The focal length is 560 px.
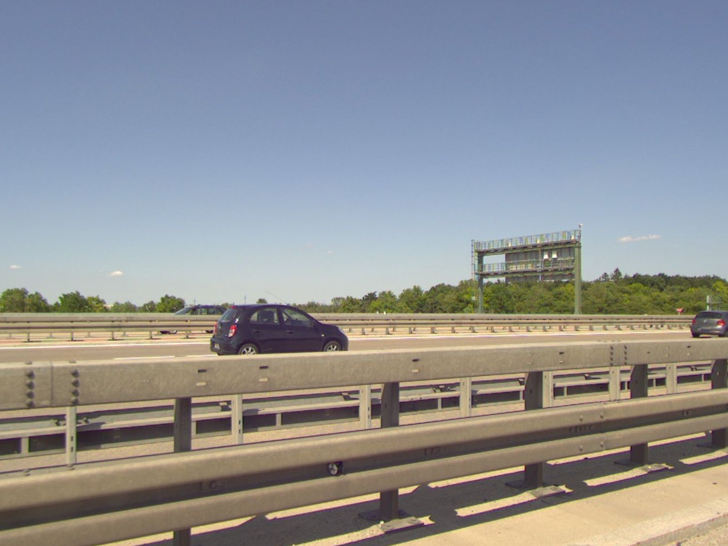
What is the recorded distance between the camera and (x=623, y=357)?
4.59m

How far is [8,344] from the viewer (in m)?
16.0

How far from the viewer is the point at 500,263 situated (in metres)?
73.1

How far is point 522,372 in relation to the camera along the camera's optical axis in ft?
14.0

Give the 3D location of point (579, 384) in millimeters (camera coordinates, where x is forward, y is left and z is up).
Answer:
(7749, -2891, -1453)

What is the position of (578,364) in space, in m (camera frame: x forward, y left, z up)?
(4.24, -1.57, -0.65)

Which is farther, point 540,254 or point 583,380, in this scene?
point 540,254

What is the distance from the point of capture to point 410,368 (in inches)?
137

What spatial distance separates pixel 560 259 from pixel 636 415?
6628 centimetres

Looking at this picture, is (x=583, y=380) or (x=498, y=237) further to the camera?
(x=498, y=237)

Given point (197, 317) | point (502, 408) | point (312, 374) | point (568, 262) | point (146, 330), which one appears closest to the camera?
point (312, 374)

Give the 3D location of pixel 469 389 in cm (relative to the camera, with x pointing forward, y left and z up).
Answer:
(628, -116, -125)

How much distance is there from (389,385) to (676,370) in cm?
704

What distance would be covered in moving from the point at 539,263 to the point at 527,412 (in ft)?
204

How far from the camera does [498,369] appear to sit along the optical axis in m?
3.76

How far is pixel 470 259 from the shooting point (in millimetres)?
76184

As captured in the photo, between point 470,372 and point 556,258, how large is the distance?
67.9 meters

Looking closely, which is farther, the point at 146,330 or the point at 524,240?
the point at 524,240

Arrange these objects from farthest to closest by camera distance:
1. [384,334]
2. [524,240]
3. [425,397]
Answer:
[524,240] > [384,334] > [425,397]

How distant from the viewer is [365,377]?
10.5 ft

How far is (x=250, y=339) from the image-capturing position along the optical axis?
45.6 feet

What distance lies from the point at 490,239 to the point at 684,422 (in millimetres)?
71518

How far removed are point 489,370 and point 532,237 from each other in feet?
229
